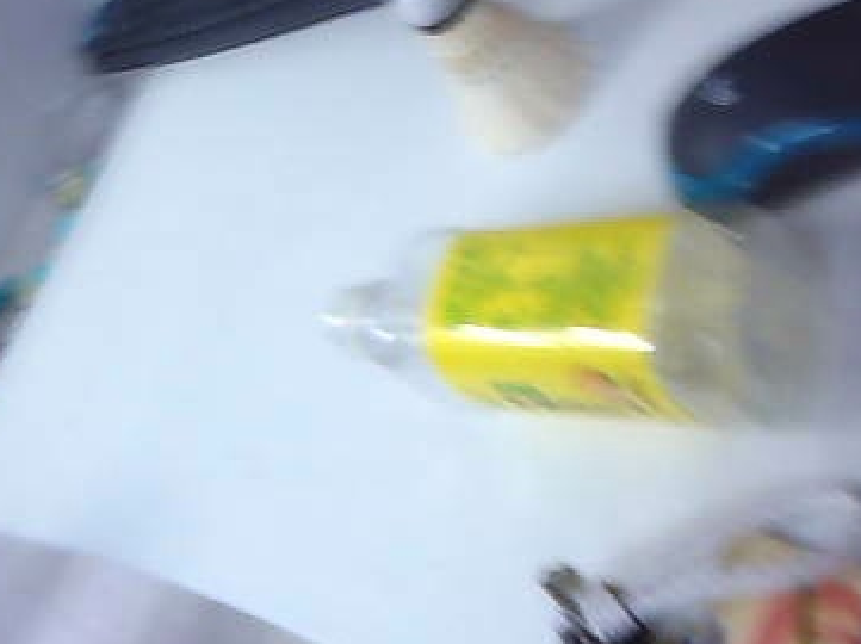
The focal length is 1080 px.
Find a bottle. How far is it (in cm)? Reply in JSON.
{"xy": [680, 313], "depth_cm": 29.5}
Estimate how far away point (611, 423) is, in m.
0.357
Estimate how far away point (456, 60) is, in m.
0.436
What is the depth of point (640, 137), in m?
0.412
